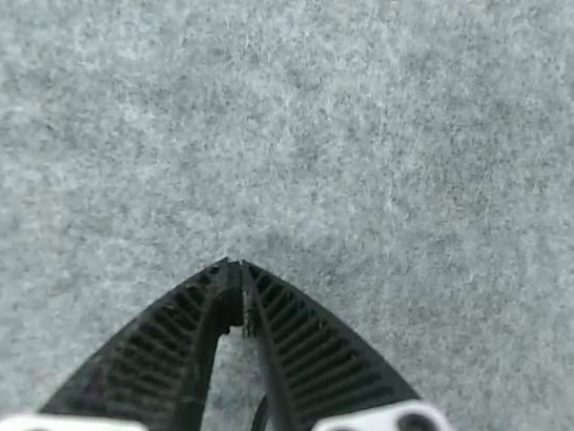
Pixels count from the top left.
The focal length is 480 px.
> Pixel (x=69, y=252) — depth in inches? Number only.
5
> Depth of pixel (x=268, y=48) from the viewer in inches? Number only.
6
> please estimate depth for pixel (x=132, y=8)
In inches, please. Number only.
5
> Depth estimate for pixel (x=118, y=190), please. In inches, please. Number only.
5
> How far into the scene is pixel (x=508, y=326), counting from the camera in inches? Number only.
6
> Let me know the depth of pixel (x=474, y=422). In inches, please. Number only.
6
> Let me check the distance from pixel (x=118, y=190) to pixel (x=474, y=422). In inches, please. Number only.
5
